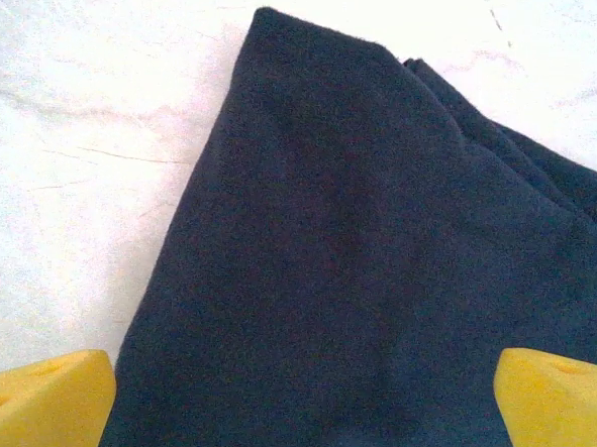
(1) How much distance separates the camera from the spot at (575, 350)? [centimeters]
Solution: 16.5
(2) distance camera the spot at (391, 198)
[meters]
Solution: 0.146
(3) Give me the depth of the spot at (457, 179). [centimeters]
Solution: 15.0
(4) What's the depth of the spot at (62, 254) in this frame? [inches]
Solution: 5.2
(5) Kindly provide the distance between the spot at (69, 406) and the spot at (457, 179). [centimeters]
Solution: 13.9
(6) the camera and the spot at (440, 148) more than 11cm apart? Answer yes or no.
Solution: Yes
